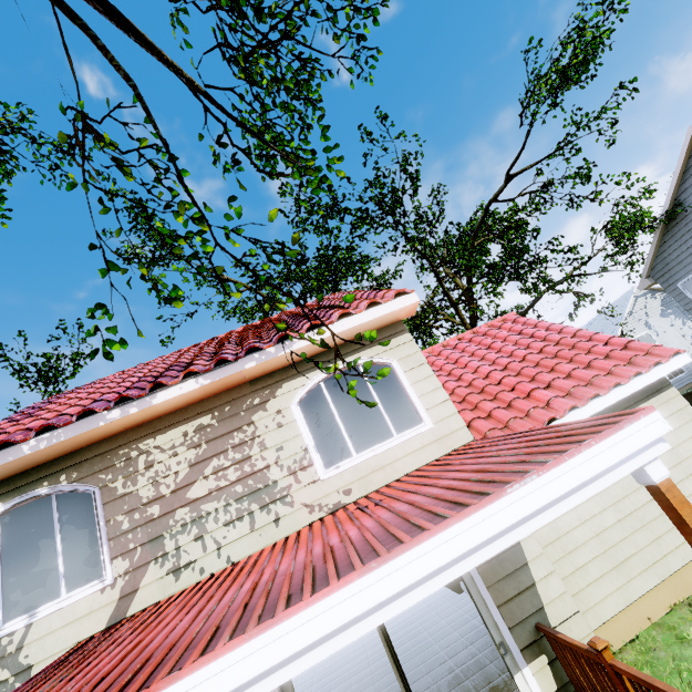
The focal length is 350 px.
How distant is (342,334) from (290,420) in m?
1.68

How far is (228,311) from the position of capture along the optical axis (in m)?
26.2

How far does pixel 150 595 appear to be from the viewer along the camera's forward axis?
15.4 ft

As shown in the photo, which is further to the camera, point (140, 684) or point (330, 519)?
point (330, 519)

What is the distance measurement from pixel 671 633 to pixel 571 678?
230 cm

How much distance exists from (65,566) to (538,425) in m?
7.71

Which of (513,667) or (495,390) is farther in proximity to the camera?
(495,390)

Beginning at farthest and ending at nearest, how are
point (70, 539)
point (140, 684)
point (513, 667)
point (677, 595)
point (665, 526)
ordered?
point (665, 526) → point (677, 595) → point (70, 539) → point (513, 667) → point (140, 684)

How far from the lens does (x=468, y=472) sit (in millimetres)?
3603

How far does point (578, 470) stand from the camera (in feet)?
8.16

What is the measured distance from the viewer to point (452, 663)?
21.9ft

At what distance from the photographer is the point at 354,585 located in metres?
2.15

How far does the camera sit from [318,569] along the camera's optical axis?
107 inches

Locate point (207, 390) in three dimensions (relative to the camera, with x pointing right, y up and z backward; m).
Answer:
(-2.23, -0.71, -5.71)

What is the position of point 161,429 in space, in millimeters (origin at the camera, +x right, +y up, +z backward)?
(-2953, -1328, -5680)

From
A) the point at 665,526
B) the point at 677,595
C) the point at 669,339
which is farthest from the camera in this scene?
the point at 669,339

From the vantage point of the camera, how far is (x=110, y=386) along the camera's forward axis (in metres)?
7.21

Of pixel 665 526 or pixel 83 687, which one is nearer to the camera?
pixel 83 687

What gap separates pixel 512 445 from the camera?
390 cm

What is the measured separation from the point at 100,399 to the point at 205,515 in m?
2.51

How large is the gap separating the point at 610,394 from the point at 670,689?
16.6 ft

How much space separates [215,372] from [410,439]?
329 centimetres

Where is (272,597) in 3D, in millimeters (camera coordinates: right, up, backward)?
(-526, -1810, -2561)
